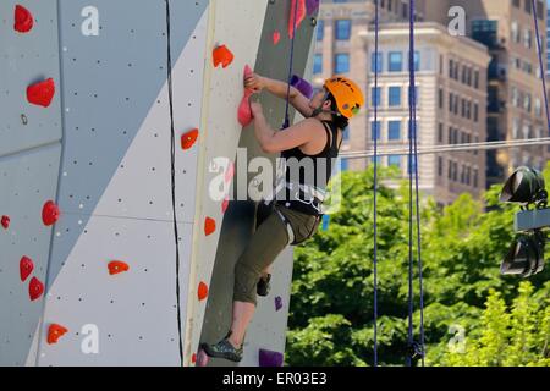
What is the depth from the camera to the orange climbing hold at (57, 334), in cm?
1412.5
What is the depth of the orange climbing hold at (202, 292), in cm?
1446.1
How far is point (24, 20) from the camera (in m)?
14.344
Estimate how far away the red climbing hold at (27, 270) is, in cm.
1424.2
